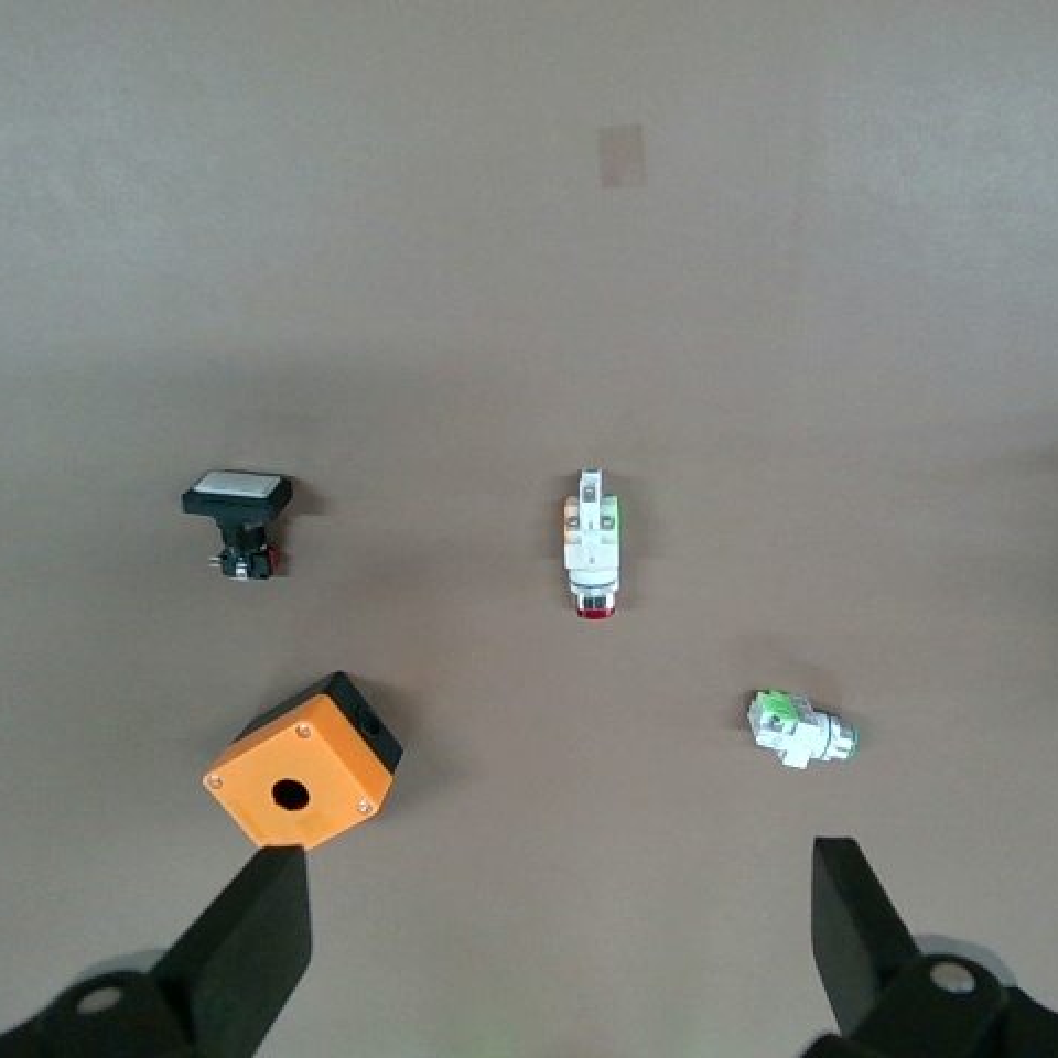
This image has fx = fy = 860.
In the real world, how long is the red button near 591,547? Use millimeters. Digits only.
85
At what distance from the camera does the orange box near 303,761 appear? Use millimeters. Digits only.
483
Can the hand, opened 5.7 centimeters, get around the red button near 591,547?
yep
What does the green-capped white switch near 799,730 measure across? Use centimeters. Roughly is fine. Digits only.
4
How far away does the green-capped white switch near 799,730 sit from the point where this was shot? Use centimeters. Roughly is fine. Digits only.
51
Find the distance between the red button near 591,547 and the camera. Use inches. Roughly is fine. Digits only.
19
